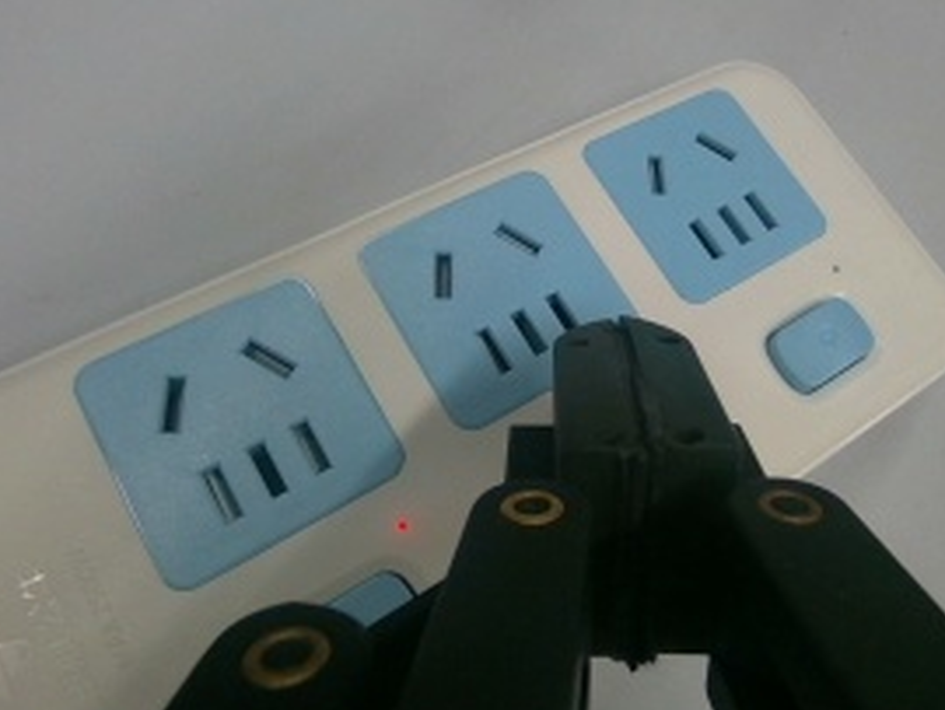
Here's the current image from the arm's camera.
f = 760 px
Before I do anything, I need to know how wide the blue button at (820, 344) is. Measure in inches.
0.5 in.
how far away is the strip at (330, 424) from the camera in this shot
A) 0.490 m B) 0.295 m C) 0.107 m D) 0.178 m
C)
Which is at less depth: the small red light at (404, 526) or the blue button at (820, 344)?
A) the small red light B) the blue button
A)
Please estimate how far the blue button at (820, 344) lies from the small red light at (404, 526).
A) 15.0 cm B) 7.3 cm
B)
